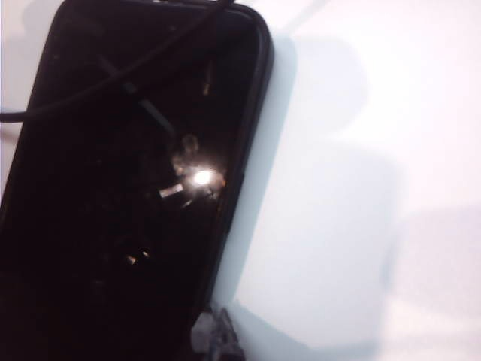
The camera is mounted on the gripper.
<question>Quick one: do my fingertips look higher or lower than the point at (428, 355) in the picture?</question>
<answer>Higher</answer>
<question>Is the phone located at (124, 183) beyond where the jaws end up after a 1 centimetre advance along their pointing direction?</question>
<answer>Yep</answer>
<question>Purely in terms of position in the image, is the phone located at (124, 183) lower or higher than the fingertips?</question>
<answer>Higher</answer>
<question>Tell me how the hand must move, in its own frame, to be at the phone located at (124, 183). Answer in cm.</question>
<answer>left by 3.1, up by 2.3 and forward by 3.1</answer>
